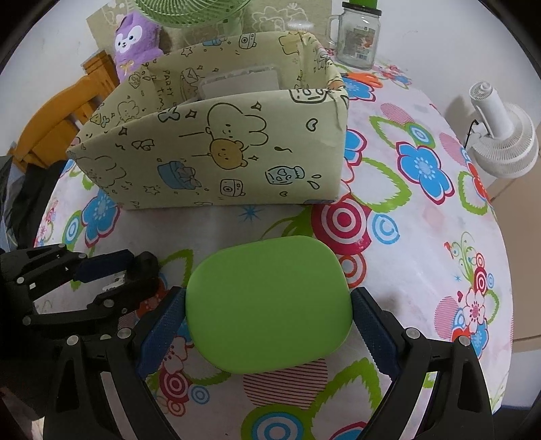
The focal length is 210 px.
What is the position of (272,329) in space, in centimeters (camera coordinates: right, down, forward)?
(0.2, 4.9, 9.7)

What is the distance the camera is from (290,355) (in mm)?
91

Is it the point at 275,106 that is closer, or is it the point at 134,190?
the point at 275,106

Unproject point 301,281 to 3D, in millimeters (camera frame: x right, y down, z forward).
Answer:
(17, 26, 108)

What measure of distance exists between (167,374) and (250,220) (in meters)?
0.142

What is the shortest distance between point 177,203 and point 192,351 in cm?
11.7

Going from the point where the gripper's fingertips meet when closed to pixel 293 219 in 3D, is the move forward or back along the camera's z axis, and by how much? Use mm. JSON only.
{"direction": "forward", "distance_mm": 32}

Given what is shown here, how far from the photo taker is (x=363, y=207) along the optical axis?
159 millimetres

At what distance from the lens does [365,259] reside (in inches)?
5.64

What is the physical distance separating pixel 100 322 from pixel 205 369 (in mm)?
79

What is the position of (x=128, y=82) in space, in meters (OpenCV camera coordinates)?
(-0.145, -0.155, 0.137)

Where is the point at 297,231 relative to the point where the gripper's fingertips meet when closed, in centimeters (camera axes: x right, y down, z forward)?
(2.0, -3.6, 2.7)

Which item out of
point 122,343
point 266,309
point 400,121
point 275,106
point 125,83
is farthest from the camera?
point 400,121

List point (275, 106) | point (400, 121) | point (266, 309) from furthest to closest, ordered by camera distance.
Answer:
point (400, 121) → point (266, 309) → point (275, 106)

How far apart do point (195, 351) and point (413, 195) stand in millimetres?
227

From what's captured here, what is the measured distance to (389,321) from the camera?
0.242ft

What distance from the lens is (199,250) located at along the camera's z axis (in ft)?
0.513

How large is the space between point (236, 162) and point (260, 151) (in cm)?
1.6

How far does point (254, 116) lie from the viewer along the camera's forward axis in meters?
0.084

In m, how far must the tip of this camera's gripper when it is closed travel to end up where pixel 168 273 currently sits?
0.084

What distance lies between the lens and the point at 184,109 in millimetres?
80

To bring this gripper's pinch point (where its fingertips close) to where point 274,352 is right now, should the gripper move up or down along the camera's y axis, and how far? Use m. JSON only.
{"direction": "down", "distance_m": 0.024}

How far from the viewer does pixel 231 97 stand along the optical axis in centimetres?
7.7

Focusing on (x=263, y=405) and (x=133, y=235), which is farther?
(x=133, y=235)

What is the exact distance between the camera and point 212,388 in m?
0.114

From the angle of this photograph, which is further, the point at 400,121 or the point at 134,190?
the point at 400,121

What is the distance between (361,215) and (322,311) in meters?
0.092
